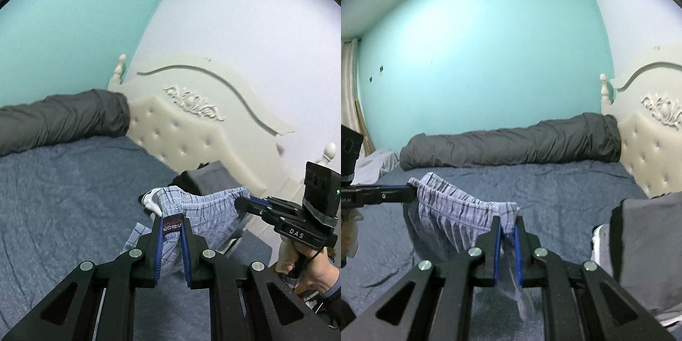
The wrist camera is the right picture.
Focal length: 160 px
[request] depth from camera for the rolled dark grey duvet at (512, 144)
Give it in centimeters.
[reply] Around 103.2 cm.
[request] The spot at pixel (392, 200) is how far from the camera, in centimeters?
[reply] 14.8 cm.
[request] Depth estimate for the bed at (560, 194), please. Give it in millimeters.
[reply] It's 710 mm away.
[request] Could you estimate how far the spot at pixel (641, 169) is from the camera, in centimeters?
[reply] I'd estimate 57.0 cm.
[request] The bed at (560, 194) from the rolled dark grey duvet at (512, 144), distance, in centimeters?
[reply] Somewhere around 47.5 cm.
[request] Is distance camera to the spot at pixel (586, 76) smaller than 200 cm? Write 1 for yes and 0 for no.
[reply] 1
